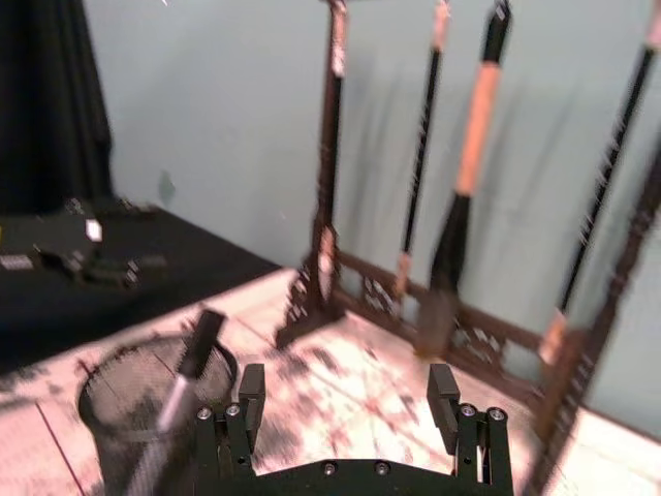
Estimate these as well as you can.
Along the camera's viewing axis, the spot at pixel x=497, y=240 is 40.7 centimetres out.
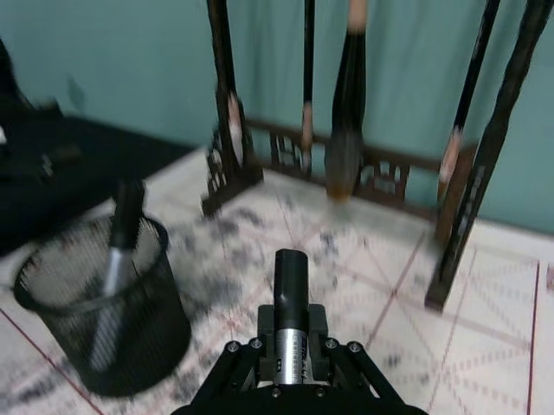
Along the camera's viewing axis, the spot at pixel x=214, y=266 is 27.3 centimetres out.
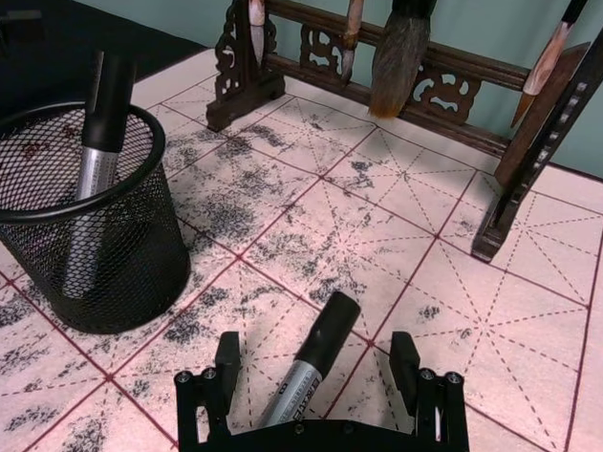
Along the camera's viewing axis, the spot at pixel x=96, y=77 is 17.4 centimetres out.
